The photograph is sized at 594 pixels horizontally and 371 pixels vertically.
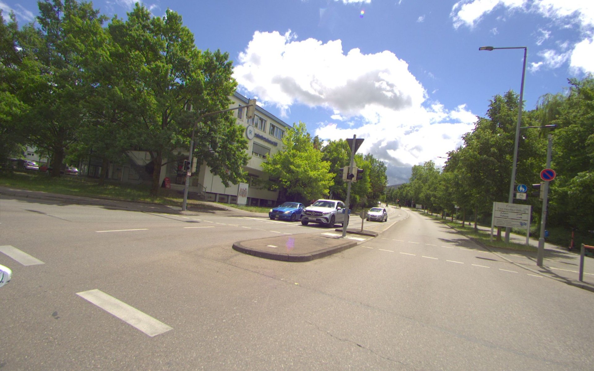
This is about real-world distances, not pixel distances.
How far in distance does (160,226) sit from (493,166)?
54.2 ft

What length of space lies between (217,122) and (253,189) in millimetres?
17965

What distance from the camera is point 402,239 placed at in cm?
1473

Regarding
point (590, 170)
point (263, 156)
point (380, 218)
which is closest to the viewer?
point (590, 170)

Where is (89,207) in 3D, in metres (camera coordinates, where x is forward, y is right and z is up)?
(13.74, -9.40, -0.58)

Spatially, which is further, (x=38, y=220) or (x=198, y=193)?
(x=198, y=193)

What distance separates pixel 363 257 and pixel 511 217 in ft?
36.4

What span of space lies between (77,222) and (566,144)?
26.5 m

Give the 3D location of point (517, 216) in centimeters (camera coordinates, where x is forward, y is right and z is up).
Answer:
(1521, 1091, -111)

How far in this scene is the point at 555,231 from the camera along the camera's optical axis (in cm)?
2178

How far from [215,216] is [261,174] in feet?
67.3

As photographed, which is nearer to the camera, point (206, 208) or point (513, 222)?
point (513, 222)

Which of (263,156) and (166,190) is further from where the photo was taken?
(263,156)

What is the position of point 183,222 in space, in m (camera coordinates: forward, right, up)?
(12.62, -4.76, -1.12)

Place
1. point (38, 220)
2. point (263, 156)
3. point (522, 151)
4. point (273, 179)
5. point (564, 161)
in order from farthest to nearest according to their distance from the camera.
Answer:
point (273, 179), point (263, 156), point (564, 161), point (522, 151), point (38, 220)

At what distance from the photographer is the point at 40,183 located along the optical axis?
2144 cm

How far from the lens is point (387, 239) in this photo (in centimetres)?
1442

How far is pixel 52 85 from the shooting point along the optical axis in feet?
68.7

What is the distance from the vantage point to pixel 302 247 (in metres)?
8.14

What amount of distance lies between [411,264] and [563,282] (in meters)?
4.07

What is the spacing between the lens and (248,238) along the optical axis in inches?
372

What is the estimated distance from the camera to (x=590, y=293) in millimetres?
7216

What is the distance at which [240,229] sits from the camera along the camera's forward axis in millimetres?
11721
